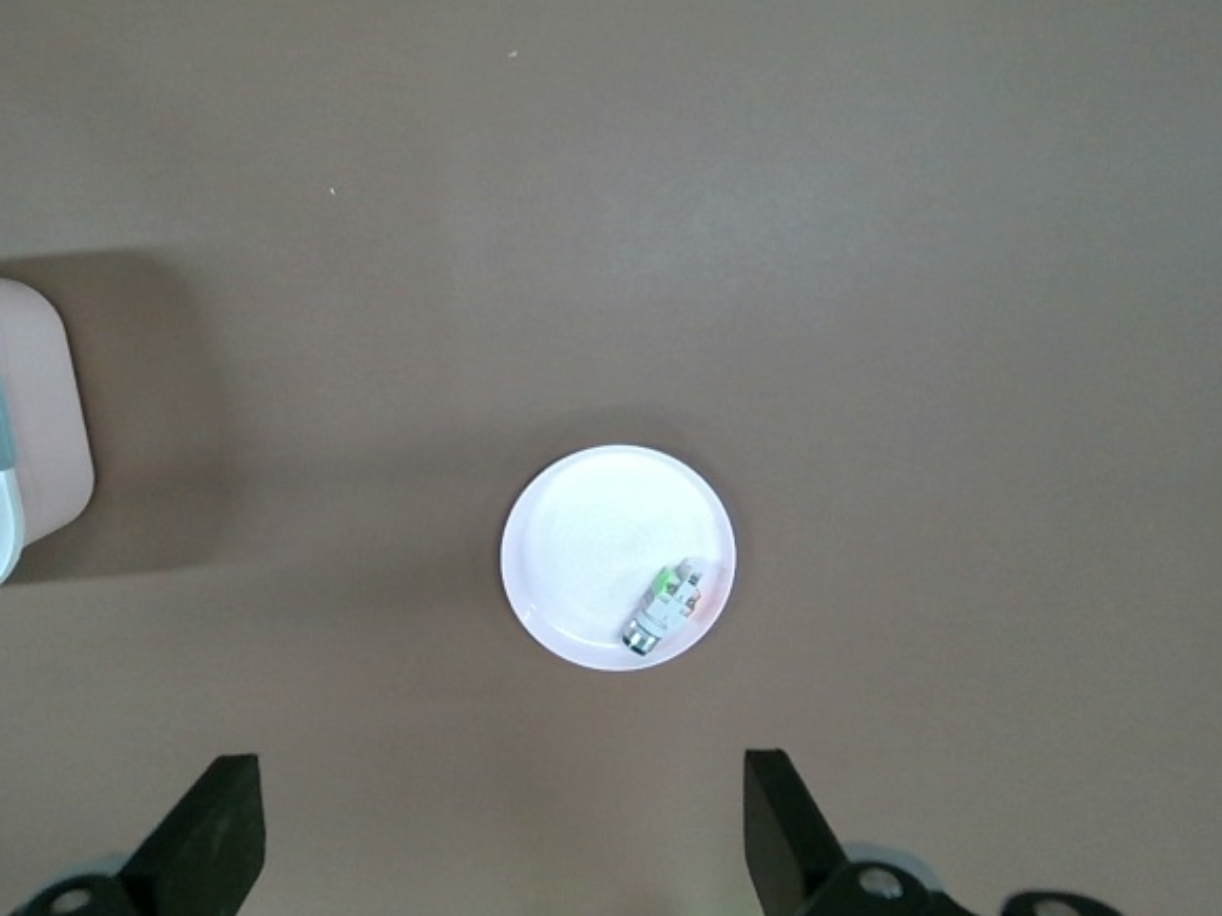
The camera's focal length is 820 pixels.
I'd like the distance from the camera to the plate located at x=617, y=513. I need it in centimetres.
Depth: 64.9 cm.

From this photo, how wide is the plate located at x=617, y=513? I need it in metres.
About 0.185 m across.

